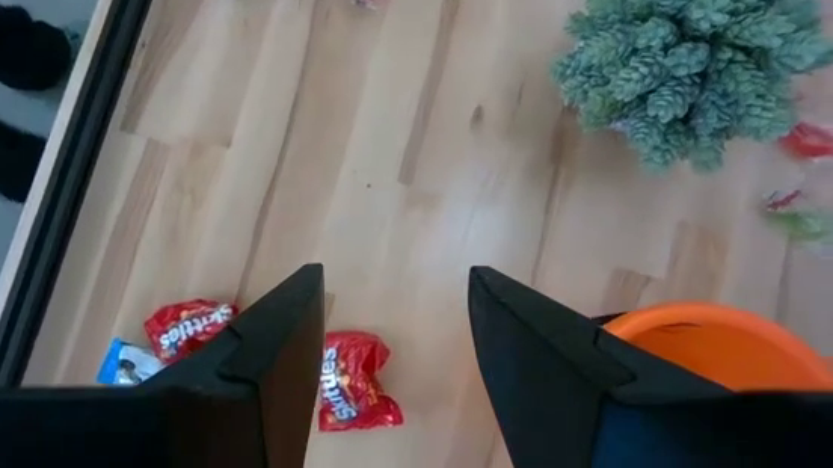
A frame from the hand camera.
how far is the orange bucket near 714,338 in front of gripper along the direction its pointing
Answer: 0.13 metres.
how far is the red candy packet near 358,408 in front of gripper along the direction its pointing
Answer: 0.17 metres.
Estimate the sideways and vertical offset of the red candy packet near 358,408 from the gripper's line of sight.
Answer: 0.01 metres to the left, then 0.20 metres down.
What lateral offset separates the orange bucket near 714,338 from the gripper's fingertips?
Answer: 0.19 metres to the right.
